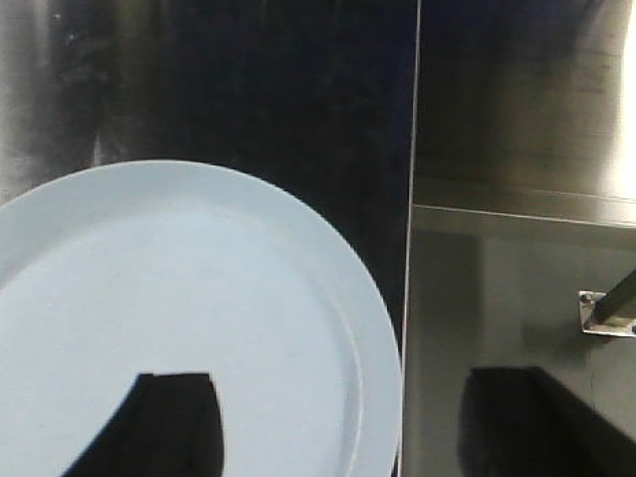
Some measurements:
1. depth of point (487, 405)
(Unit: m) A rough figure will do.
0.10
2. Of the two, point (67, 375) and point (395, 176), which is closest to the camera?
point (67, 375)
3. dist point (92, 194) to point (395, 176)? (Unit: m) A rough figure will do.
0.13
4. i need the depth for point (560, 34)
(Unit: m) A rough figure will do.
0.95
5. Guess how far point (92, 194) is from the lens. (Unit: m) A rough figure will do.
0.28
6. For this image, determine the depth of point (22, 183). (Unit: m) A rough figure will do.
0.31
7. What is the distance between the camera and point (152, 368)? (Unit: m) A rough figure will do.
0.27
